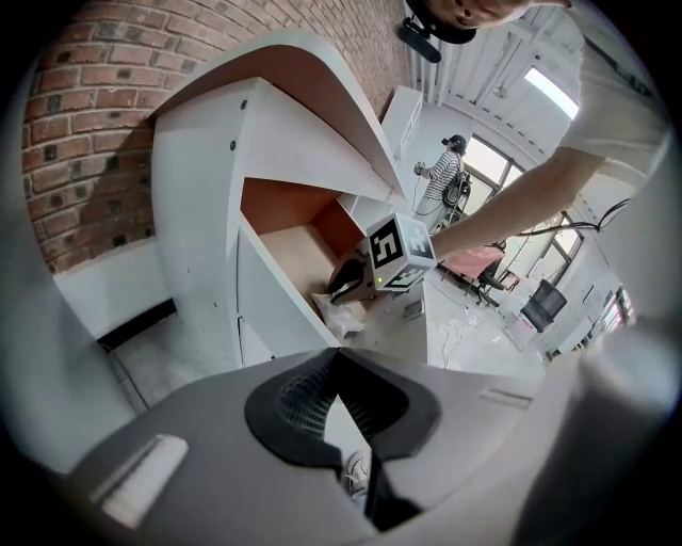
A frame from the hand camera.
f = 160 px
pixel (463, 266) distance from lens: 2118 mm
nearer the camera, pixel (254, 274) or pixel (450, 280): pixel (254, 274)
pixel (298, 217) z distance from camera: 347 mm
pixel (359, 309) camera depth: 388 mm
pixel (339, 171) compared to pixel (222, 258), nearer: pixel (222, 258)
